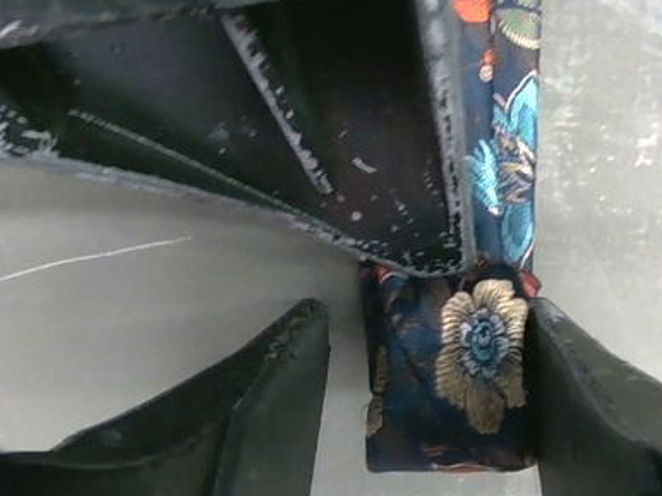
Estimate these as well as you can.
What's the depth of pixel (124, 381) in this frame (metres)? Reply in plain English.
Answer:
Estimated at 0.167 metres.
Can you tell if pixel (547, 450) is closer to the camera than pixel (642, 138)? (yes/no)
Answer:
Yes
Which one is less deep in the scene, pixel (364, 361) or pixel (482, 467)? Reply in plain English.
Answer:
That's pixel (482, 467).
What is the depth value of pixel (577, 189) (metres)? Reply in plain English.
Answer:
Close to 0.139 metres.
